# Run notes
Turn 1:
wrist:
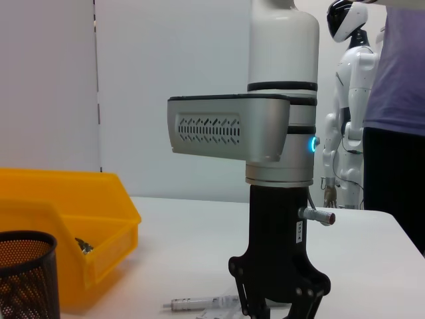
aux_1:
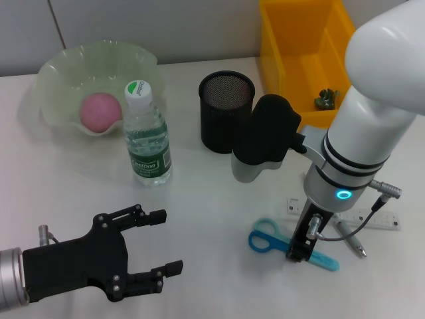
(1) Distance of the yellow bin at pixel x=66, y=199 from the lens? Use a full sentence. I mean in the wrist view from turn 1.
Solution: Measured from the camera, the yellow bin at pixel x=66, y=199 is 21.2 inches away.
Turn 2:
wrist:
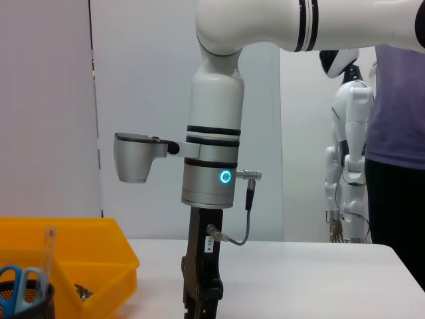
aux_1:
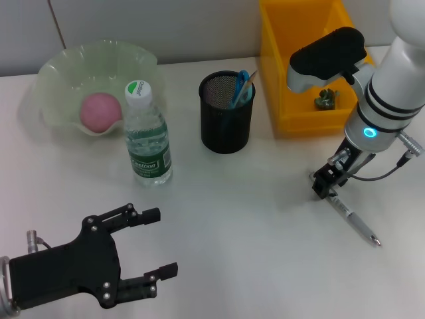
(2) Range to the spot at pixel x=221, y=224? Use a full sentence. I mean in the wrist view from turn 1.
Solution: In camera coordinates, the spot at pixel x=221, y=224 has a depth of 27.3 inches.
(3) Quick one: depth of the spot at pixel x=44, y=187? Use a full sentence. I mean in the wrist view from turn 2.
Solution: The distance between the lens and the spot at pixel x=44, y=187 is 27.9 inches.
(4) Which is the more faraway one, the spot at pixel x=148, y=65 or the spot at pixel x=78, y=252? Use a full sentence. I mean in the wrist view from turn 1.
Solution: Of the spot at pixel x=148, y=65 and the spot at pixel x=78, y=252, the one with the larger depth is the spot at pixel x=148, y=65.
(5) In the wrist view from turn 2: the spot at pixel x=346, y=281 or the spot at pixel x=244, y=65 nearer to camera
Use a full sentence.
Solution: Between the spot at pixel x=346, y=281 and the spot at pixel x=244, y=65, the one more in the foreground is the spot at pixel x=346, y=281.
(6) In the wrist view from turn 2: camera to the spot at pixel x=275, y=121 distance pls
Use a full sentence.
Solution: The spot at pixel x=275, y=121 lies at roughly 32.4 inches from the camera.
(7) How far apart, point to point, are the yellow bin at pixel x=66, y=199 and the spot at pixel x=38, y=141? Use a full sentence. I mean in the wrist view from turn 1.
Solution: The spot at pixel x=38, y=141 lies at a distance from the yellow bin at pixel x=66, y=199 of about 7.3 inches.
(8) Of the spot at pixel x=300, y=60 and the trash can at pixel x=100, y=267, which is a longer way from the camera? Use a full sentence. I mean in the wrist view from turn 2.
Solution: Depth comparison of the spot at pixel x=300, y=60 and the trash can at pixel x=100, y=267: the farther is the spot at pixel x=300, y=60.
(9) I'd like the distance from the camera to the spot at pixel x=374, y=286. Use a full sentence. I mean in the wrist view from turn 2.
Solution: Along the camera's viewing axis, the spot at pixel x=374, y=286 is 22.7 inches out.
